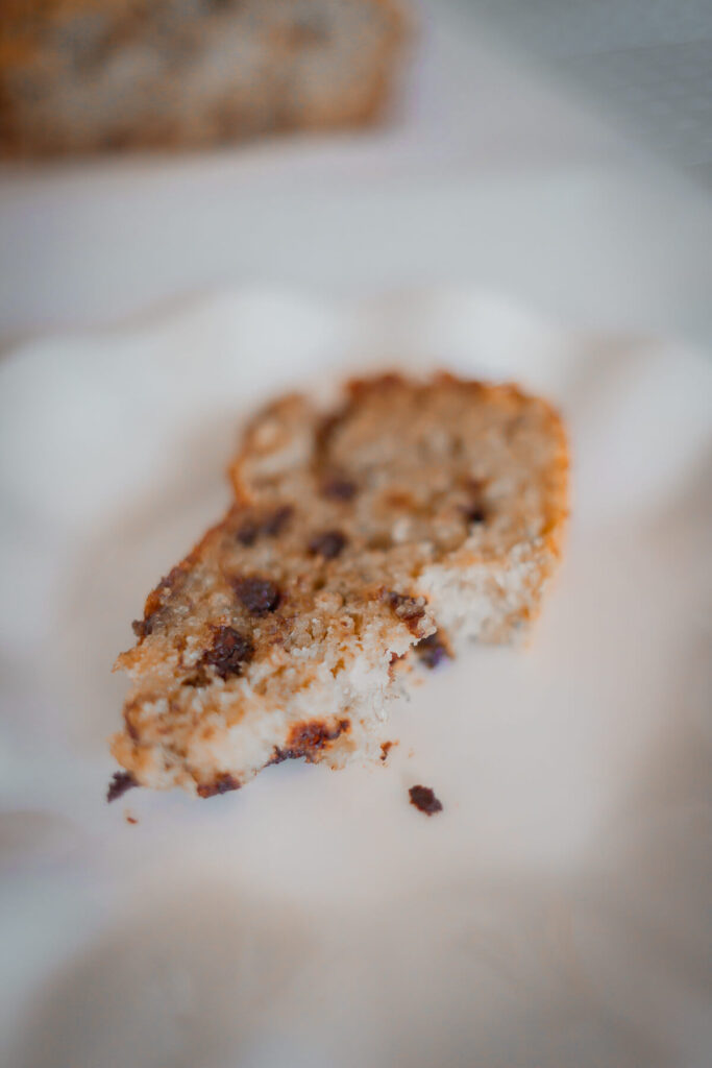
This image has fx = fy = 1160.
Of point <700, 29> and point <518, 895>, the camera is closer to point <518, 895>.
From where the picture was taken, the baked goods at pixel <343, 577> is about 174 mm away.
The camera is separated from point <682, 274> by 232 mm.
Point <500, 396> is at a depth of 201 mm.
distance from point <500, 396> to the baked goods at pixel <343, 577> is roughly 49 mm
